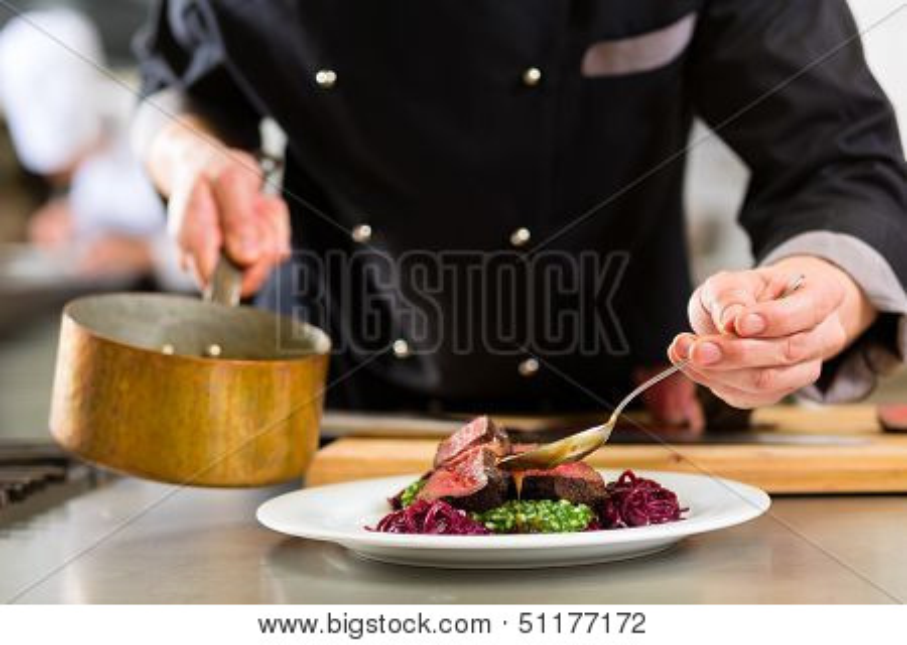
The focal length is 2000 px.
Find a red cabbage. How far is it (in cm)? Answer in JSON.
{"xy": [430, 521], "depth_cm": 108.0}
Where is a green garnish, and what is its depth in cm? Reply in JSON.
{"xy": [537, 517], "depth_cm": 107.7}
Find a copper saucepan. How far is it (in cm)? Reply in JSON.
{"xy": [190, 388], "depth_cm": 122.3}
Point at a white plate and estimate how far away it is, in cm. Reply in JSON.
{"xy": [500, 551], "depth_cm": 104.4}
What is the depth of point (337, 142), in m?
1.560
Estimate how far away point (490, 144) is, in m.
1.532
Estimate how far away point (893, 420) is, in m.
1.437
